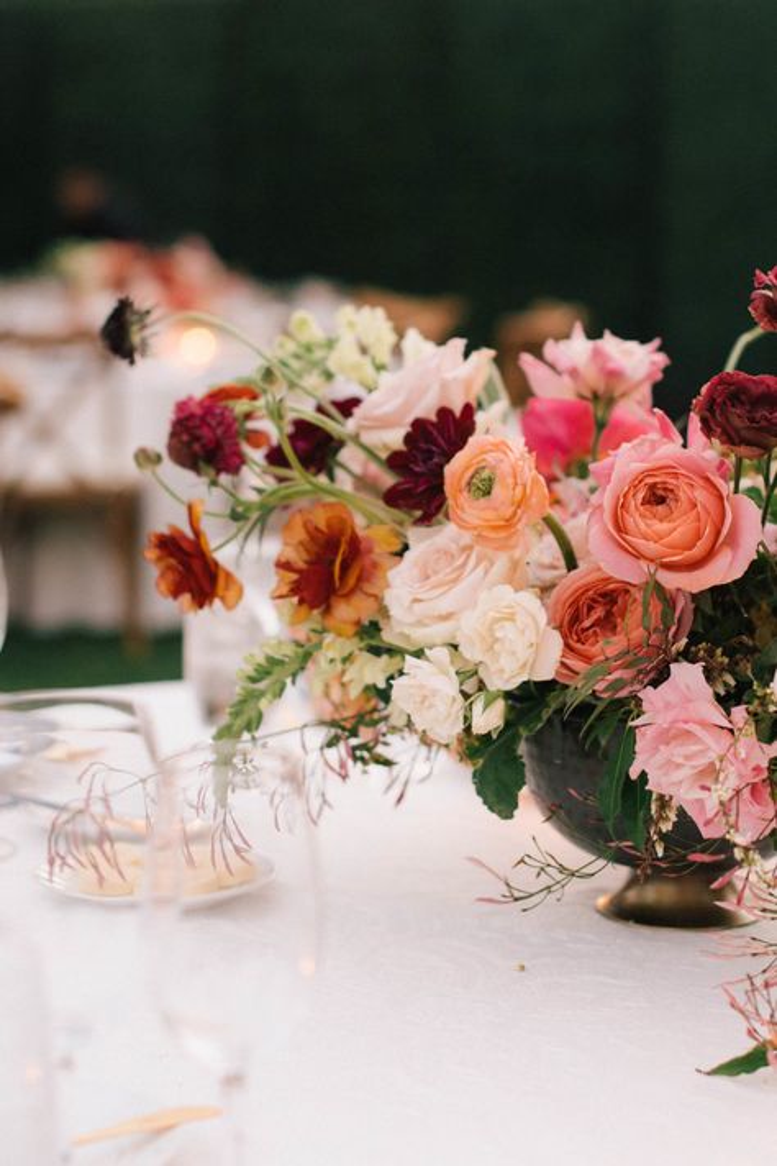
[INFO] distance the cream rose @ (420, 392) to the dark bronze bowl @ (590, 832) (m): 0.26
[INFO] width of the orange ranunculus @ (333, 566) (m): 0.07
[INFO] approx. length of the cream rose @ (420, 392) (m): 0.09
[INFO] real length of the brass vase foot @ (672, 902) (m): 0.09
